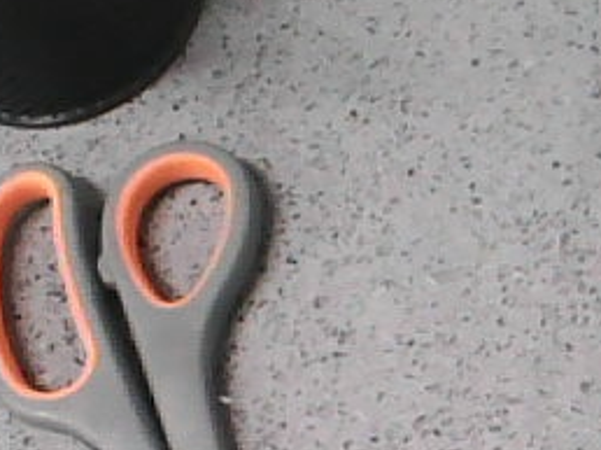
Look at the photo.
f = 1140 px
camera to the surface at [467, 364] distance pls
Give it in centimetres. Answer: 25.9 cm.
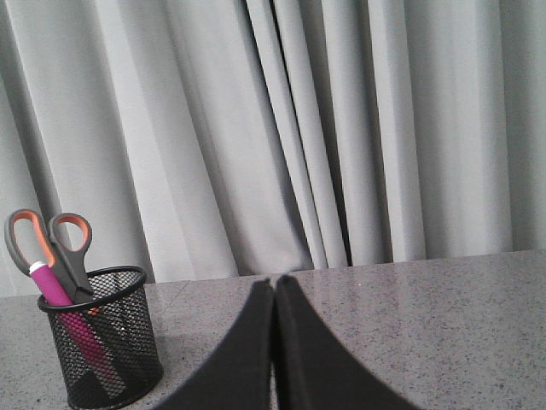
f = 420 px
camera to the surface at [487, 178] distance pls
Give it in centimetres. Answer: 56.5 cm.
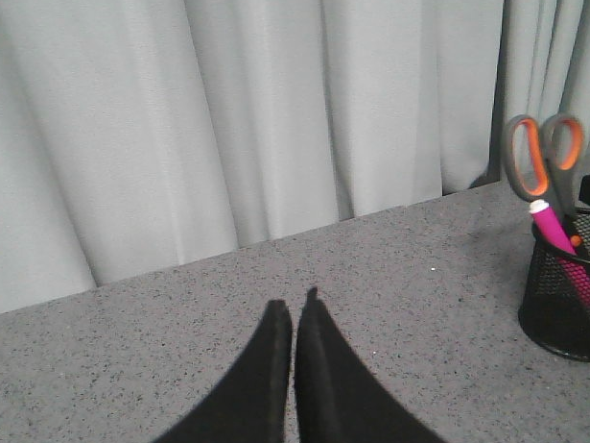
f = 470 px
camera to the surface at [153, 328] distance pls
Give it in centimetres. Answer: 45.4 cm.
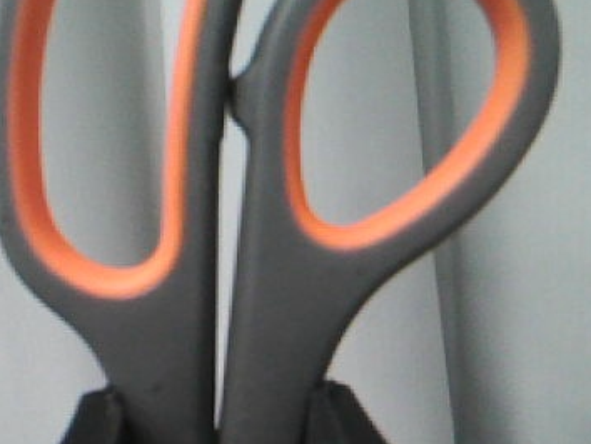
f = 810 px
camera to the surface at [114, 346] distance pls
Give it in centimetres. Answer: 10.2 cm.
